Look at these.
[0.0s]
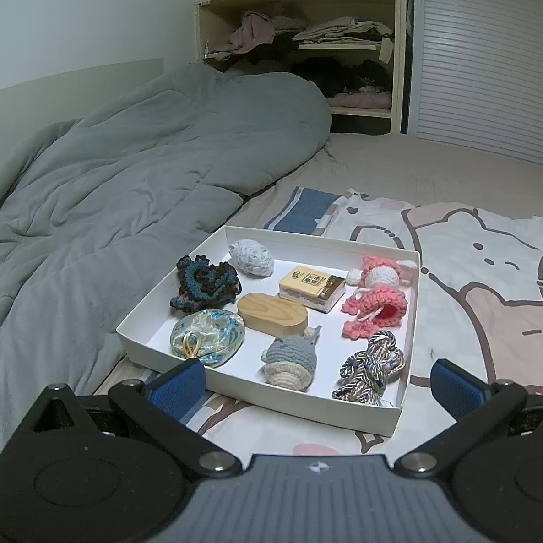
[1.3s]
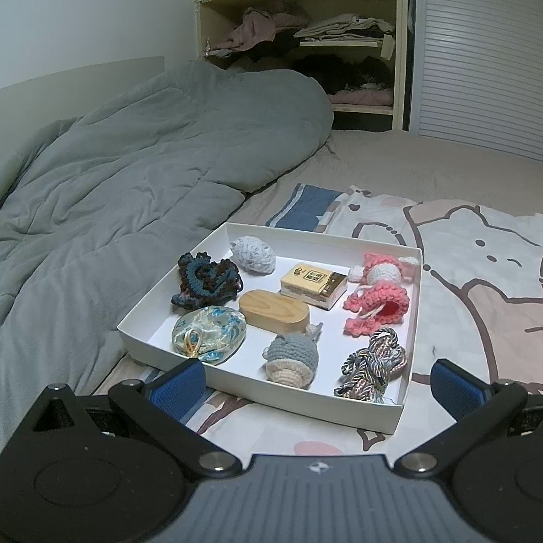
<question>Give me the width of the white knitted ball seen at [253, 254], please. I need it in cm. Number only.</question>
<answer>4.5</answer>
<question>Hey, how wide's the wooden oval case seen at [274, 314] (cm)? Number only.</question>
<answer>4.8</answer>
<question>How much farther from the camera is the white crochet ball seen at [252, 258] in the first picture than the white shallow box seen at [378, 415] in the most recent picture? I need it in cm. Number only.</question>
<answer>19.4</answer>
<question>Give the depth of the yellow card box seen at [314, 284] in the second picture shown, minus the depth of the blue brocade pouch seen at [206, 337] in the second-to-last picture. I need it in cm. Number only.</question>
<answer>6.6</answer>
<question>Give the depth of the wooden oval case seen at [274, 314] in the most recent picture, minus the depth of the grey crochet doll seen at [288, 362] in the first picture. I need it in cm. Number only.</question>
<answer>7.8</answer>
